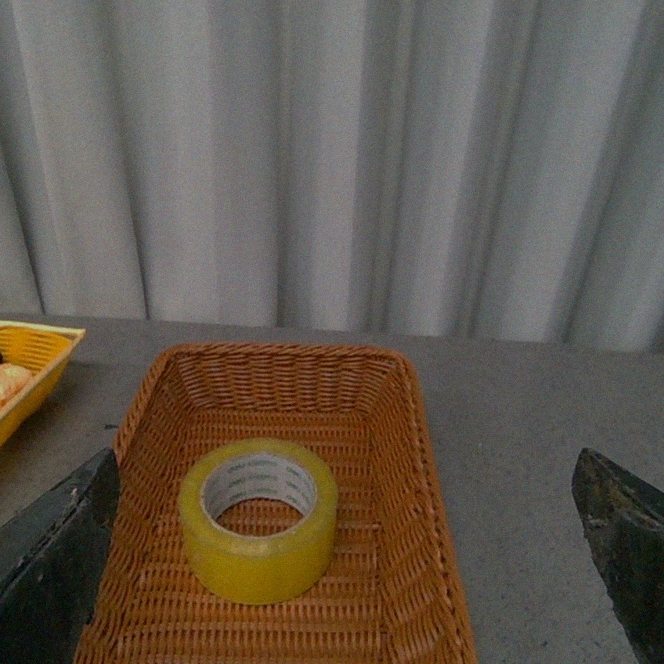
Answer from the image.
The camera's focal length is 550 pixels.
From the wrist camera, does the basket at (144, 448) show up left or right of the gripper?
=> left
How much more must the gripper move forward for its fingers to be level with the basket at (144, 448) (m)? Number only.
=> 0.264
